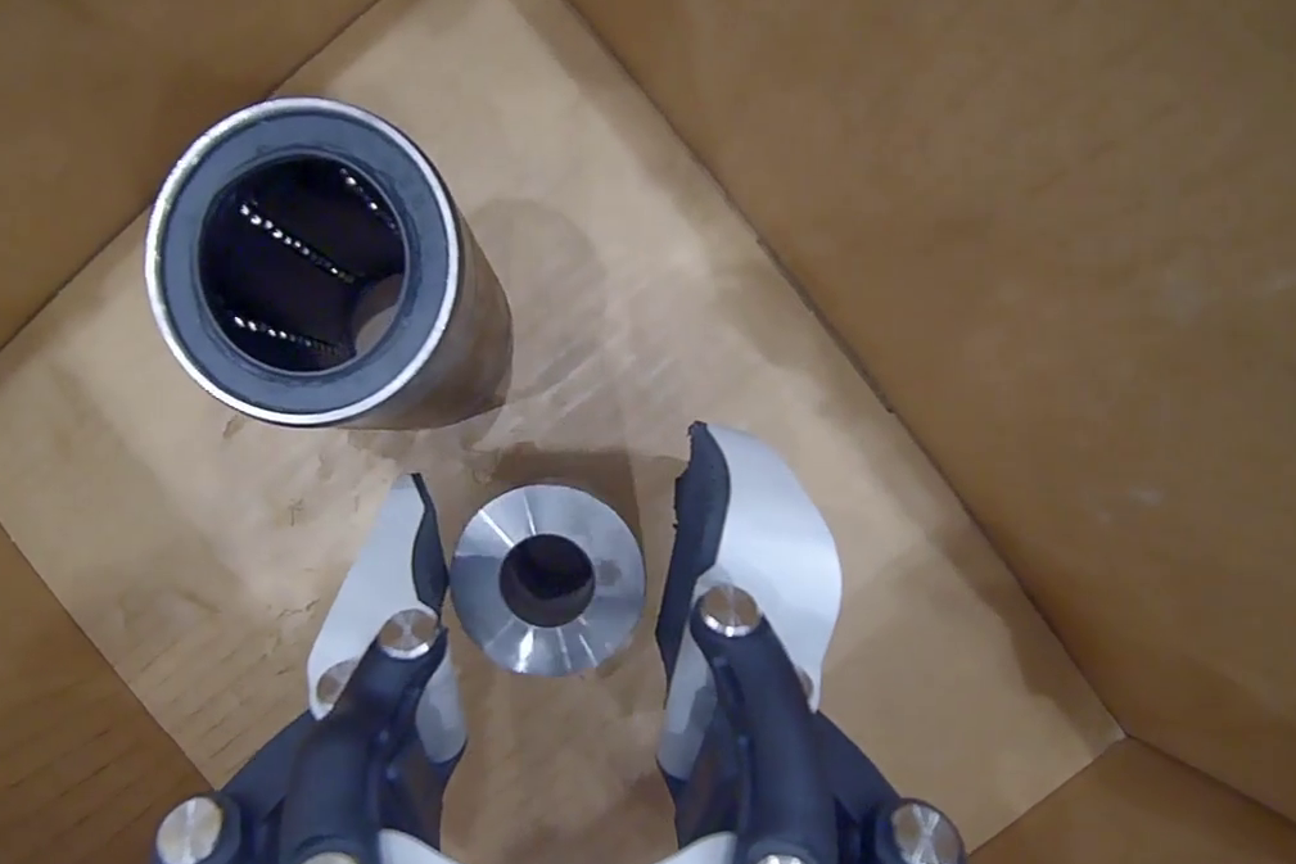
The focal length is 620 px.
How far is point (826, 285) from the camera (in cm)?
14.5
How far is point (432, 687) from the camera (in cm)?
8.2
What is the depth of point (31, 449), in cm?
16.8
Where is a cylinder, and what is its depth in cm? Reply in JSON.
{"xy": [316, 275], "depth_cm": 13.1}
